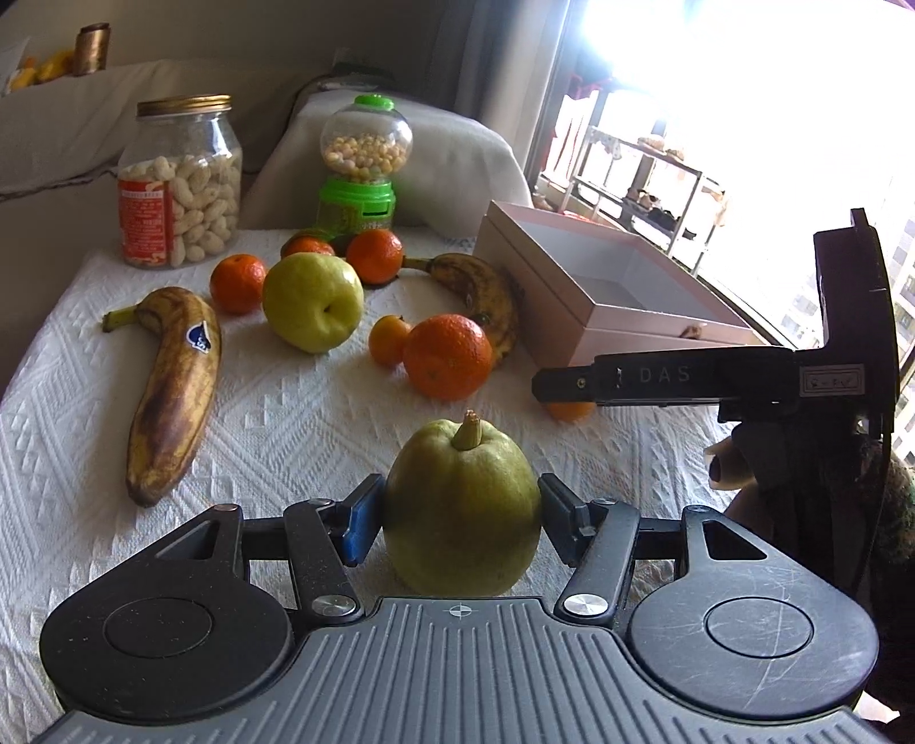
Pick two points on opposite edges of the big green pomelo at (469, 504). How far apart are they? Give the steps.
Physical size ~ 4.7 cm
Edge pixels: (384, 504), (540, 504)
Apparent size = 540 - 384 = 156 px
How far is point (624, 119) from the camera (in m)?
2.410
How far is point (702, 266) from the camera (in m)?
2.011
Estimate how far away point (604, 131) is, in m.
2.080
